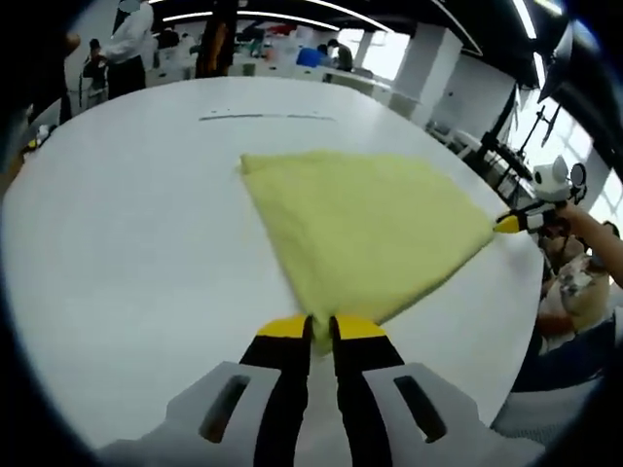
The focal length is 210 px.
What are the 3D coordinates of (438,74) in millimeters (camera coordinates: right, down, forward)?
(2224, -2928, 2554)

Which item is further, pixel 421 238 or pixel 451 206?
pixel 451 206

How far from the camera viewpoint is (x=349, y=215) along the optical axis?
0.664 feet

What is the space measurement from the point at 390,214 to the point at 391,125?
45.4cm

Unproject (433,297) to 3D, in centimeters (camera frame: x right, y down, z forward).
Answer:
(10.4, 6.2, 16.2)

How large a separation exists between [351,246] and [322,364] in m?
0.099

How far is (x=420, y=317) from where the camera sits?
146 mm

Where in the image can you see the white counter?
(127,243)

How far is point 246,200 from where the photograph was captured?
191mm

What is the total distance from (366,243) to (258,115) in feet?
1.112

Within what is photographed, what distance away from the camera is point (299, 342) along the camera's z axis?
0.083m

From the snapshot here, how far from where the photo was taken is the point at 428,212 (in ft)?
0.806

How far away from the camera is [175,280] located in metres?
0.120

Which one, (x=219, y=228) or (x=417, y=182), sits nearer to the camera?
(x=219, y=228)

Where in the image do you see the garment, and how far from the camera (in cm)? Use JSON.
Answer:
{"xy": [365, 226], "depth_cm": 19.7}

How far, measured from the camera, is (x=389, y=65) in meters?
3.461

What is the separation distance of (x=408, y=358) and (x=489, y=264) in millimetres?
206

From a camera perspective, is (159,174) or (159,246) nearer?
(159,246)

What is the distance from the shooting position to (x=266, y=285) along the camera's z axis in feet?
0.454
